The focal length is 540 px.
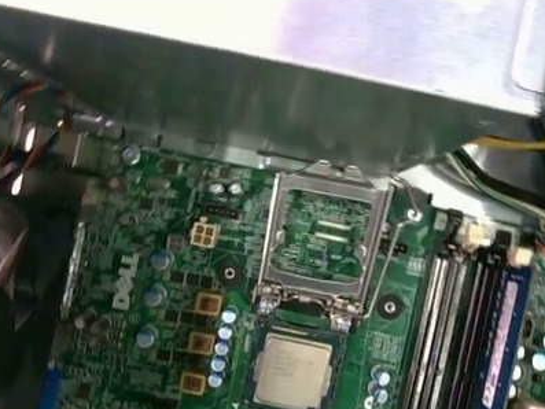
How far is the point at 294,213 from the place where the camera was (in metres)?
0.249

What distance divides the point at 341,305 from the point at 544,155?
0.121 m

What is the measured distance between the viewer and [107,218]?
250mm

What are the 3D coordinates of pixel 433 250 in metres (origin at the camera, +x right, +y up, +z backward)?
(0.073, -0.021, -0.247)

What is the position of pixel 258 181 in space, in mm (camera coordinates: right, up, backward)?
(-6, 10, -250)

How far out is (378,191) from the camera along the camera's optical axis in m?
0.246

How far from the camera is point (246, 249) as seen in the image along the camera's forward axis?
9.80 inches

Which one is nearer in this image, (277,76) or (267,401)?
(277,76)

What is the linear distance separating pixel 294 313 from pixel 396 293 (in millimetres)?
48

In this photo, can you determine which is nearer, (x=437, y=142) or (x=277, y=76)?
(x=277, y=76)

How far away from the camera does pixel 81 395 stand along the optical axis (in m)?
0.245

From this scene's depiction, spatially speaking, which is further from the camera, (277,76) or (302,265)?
(302,265)

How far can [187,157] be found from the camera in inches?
9.89

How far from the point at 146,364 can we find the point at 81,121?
4.67 inches

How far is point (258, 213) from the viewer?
25.0cm

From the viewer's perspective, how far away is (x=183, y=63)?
0.417ft

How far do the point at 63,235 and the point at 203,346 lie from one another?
0.275 ft
